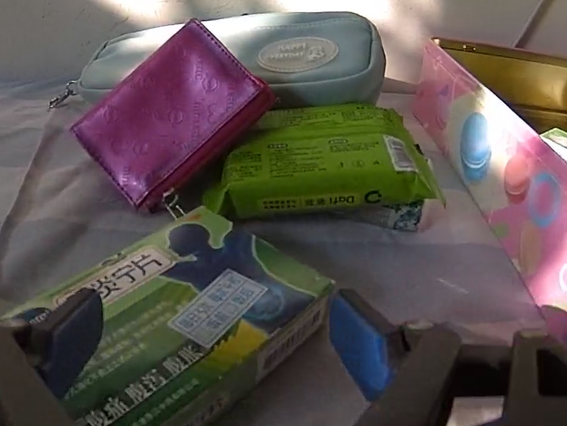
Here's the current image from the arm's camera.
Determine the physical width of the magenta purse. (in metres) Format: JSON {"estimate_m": 0.097}
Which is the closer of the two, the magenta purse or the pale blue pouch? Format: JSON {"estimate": "magenta purse"}
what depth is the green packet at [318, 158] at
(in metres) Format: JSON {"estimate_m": 0.278}
